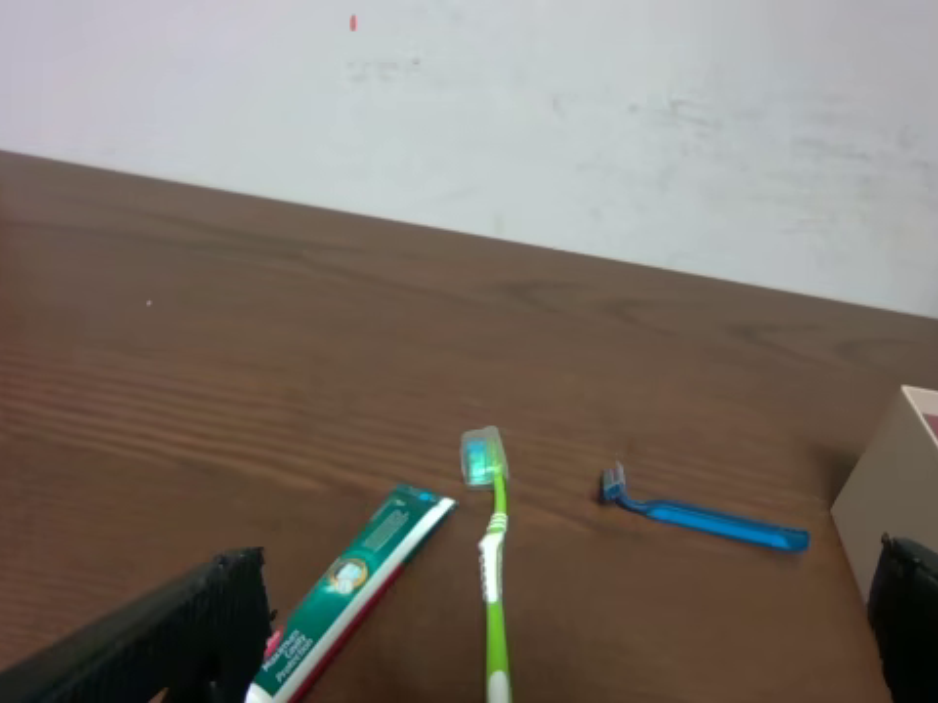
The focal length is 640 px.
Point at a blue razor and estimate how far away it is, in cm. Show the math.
Pixel: (729, 526)
Edge pixels: (602, 479), (801, 550)
Size in pixels = sqrt((801 - 602)^2 + (550 - 479)^2) = 211 px
Physical size: about 10.9 cm
Distance = focal length * physical size / size in pixels = 640 * 10.9 / 211 = 33.1 cm
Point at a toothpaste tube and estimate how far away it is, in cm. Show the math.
Pixel: (346, 592)
Edge pixels: (321, 578), (364, 612)
Size in pixels = sqrt((364 - 321)^2 + (612 - 578)^2) = 55 px
Physical size: about 2.2 cm
Distance = focal length * physical size / size in pixels = 640 * 2.2 / 55 = 25.6 cm
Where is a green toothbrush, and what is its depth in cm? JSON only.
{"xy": [485, 469], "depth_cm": 33.2}
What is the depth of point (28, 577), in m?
0.250
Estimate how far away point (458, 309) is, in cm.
48.9
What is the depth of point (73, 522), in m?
0.274
